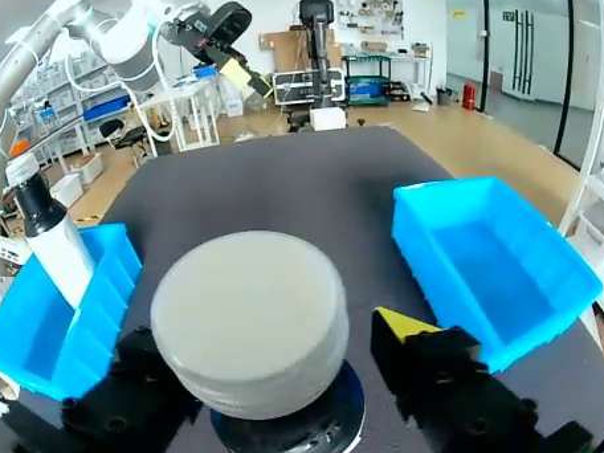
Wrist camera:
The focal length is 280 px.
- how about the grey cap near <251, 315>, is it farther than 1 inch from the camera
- Yes
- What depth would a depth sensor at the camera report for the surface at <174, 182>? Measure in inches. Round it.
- 21 inches
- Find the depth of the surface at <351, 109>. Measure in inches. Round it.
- 137 inches
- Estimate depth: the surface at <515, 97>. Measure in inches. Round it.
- 107 inches
